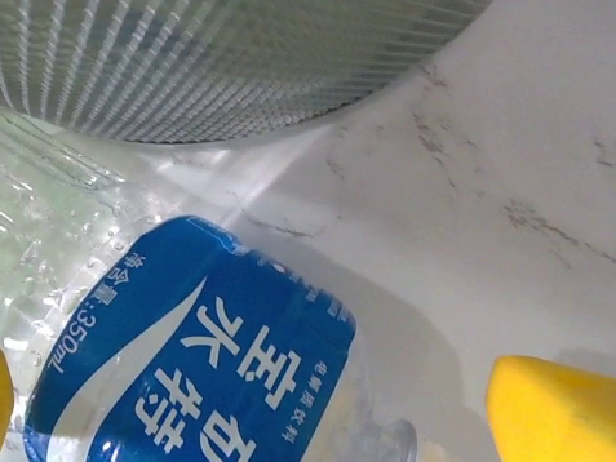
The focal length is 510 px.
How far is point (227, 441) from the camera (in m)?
0.081
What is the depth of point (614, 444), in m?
0.063
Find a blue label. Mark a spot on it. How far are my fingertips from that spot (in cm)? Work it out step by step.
Where the fingertips would meet: at (250, 380), depth ≈ 9.3 cm
Blue label: at (191, 373), depth ≈ 8.5 cm
Forward = object depth − fingertip depth = 8.5 − 9.3 = -0.8 cm
Right of the fingertips ≈ -1.0 cm
Down from the fingertips ≈ -0.4 cm
Distance = √(forward² + right² + down²) = √((-0.8)² + (-1.0)² + (-0.4)²) = 1.3 cm
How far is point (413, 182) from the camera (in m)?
0.144
